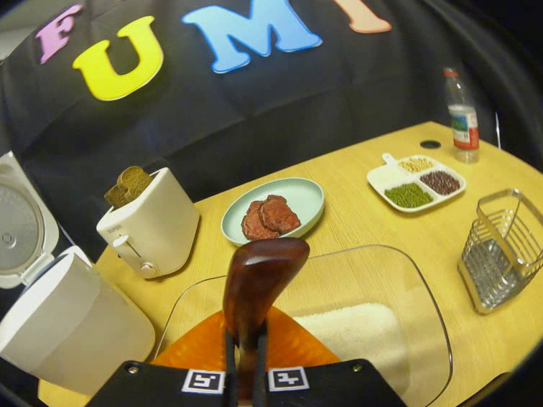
Please identify which of the point at 394,349 and the point at 190,274 is nearest the camera.
=> point at 394,349
Where in the image can you see a white toaster?
=> 152,232
Is the point at 238,169 in front of the point at 427,143, as seen from the camera? Reply YES or NO.
=> NO
Between the point at 398,285 and the white dish at 415,181, which is nearer the lens?
=> point at 398,285
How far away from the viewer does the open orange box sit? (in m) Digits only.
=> Not in this picture
Do you think the point at 422,209 or the light wood bench at 357,224 is closer to the camera?
=> point at 422,209
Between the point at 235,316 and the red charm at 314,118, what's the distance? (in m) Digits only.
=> Not found
